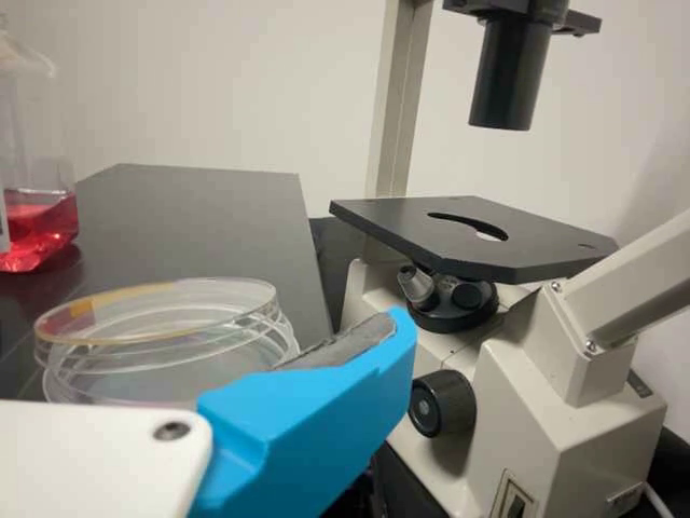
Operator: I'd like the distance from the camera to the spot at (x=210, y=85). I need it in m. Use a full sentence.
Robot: The distance from the camera to the spot at (x=210, y=85) is 1.03 m.
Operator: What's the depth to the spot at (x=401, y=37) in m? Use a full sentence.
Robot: Seen from the camera, the spot at (x=401, y=37) lies at a depth of 0.44 m.
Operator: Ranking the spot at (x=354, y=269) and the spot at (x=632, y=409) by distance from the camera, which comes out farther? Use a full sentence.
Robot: For the spot at (x=354, y=269) versus the spot at (x=632, y=409), the deeper object is the spot at (x=354, y=269).
